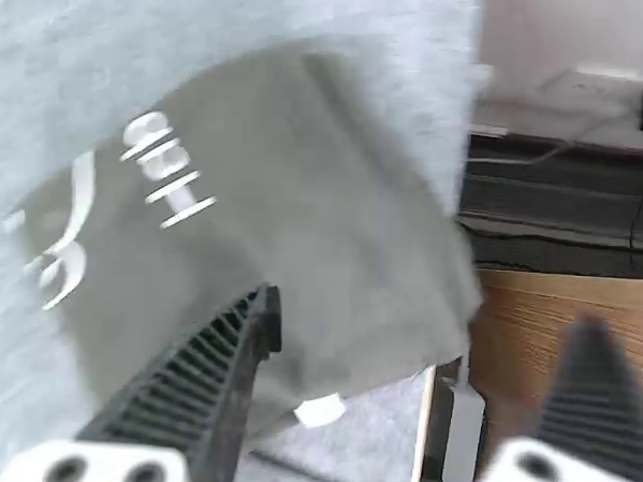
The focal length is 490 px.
What depth does the camera see the dark grey shirt at pixel (x=294, y=227) at, in centimeters?
22.0 cm
Which is further into the scene, the point at (x=199, y=382) or the point at (x=397, y=214)?
the point at (x=397, y=214)
how far is it the point at (x=199, y=382) to the dark grey shirt at pixel (x=294, y=227)
In centimeters, please.
13.0 cm
is the point at (x=191, y=67) closer than 30 cm to the camera
Yes or no?
yes
what is distance of the point at (x=350, y=408) to the camera
In centimeters, please.
23.9 cm
How far would I have to move to get from the point at (x=397, y=214) to the point at (x=191, y=67) in a straight line, in centimeters?
12.7 cm
How far away does the point at (x=404, y=128) sit from the point where this was shot, in centimeters?
23.5 cm
What's the distance to the point at (x=95, y=291) from the camera position, in centimeters?
23.1 cm
